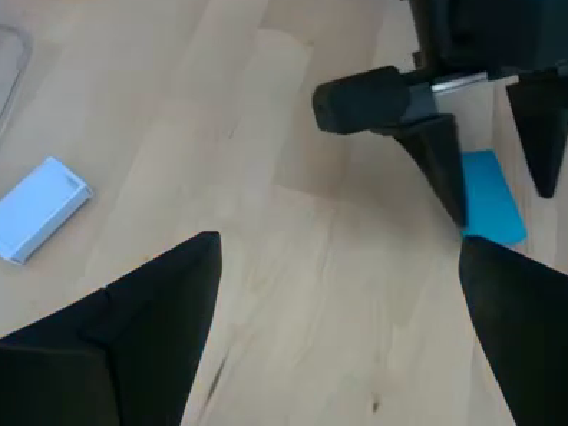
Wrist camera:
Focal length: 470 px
Query: how much left or right till im lined up with the small white block
Tell me briefly.
Result: Probably 0.178 m to the left.
Query: By how much should the gripper move forward to bring its tips level with the small white block? Tell me briefly.
Result: Still 0.151 m.
